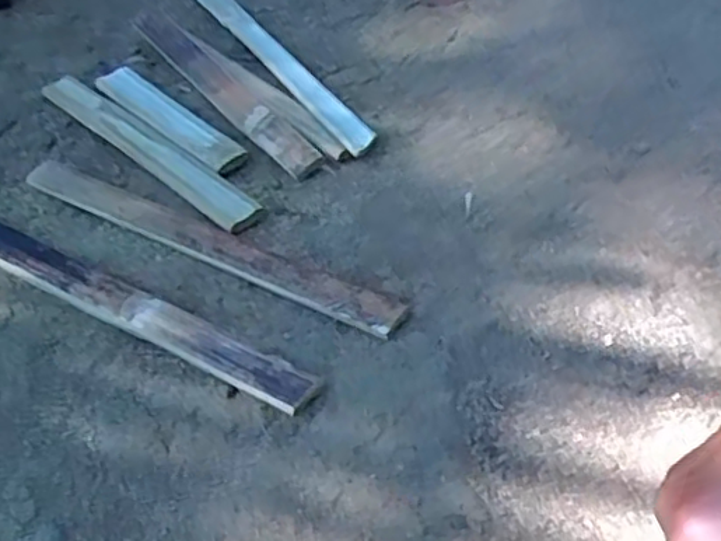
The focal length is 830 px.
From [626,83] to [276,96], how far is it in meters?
0.346

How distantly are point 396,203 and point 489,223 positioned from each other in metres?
0.081

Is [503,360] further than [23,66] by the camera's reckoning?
No

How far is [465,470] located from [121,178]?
41.0 cm

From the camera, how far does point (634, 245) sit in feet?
2.148

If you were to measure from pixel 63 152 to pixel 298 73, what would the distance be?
0.242 metres

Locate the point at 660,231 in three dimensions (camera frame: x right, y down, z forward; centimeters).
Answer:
(23.5, -3.0, 66.7)

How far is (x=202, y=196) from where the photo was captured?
71.3 centimetres

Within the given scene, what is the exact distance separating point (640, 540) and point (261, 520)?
228mm

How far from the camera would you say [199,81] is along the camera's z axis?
82.0cm

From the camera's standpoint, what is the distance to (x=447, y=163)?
0.746 meters

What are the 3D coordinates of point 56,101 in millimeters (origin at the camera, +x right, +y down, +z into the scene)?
(-306, -170, 829)

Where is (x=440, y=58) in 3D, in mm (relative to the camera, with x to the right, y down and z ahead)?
(84, -223, 883)

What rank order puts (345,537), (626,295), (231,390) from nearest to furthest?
1. (345,537)
2. (231,390)
3. (626,295)

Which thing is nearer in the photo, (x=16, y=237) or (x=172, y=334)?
(x=172, y=334)

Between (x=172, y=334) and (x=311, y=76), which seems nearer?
(x=172, y=334)

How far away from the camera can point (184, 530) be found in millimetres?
504

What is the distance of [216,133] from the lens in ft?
2.545

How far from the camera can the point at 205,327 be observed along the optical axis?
1.931ft

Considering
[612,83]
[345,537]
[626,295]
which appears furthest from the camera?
[612,83]

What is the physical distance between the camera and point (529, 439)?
1.811ft

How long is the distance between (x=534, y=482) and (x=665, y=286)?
7.47 inches

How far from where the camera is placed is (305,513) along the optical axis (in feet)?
1.667
